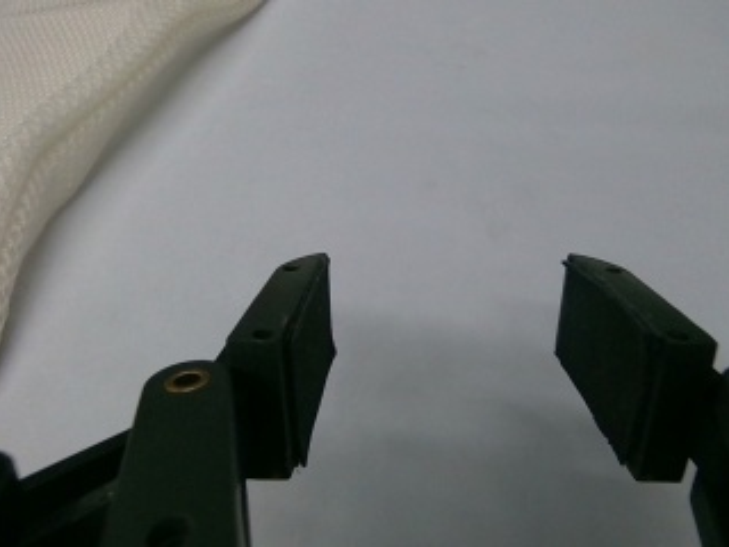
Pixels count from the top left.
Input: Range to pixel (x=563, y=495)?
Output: 105mm.
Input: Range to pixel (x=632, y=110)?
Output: 182mm.
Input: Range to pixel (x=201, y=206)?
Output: 185mm.
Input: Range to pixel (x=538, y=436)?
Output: 114mm.
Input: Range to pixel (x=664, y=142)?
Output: 168mm.
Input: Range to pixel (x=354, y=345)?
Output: 138mm.
